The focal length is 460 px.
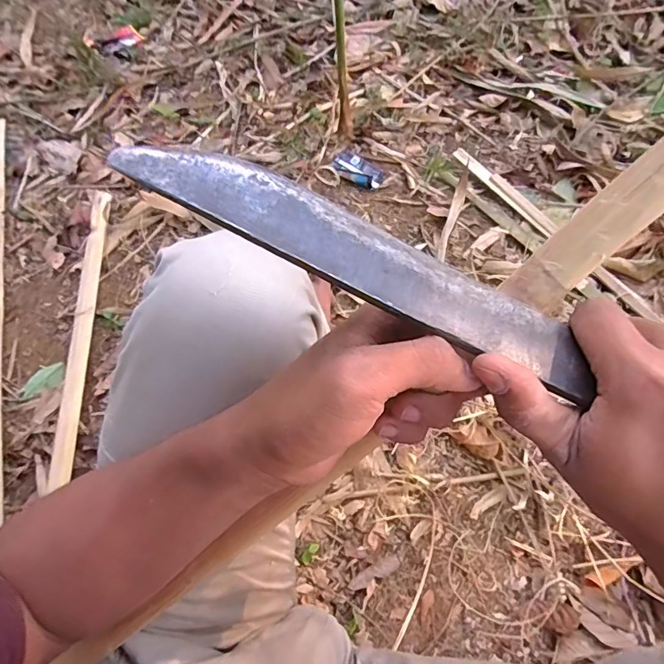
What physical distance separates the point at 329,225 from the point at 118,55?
1099mm

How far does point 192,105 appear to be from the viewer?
96.1 cm

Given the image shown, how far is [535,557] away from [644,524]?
0.481 metres

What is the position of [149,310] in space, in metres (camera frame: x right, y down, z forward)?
(-0.107, -0.012, 0.271)

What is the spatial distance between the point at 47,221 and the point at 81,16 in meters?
0.636

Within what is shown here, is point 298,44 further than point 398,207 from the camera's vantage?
Yes

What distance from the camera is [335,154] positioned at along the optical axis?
0.863 m

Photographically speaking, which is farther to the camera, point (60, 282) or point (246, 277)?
point (60, 282)

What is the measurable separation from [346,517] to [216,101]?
0.846m

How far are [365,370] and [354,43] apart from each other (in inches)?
41.98

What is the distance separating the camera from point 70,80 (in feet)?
3.240

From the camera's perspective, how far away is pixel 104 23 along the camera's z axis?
1075 mm

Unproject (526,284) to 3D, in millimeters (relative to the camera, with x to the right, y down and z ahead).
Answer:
(88, -22, 211)

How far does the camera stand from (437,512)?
2.023 feet

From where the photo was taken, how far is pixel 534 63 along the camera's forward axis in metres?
1.020

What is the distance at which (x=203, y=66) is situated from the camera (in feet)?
3.332

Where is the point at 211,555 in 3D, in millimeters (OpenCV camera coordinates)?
(-75, 139, 289)

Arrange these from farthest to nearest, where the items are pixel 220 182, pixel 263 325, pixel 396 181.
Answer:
pixel 396 181 > pixel 263 325 > pixel 220 182

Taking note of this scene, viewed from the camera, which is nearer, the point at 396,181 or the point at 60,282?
the point at 60,282

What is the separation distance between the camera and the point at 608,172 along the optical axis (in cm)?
83.4

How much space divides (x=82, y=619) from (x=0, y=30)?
1.337 meters

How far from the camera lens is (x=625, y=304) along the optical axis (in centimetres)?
72.2

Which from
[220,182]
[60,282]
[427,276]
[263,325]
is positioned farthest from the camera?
[60,282]
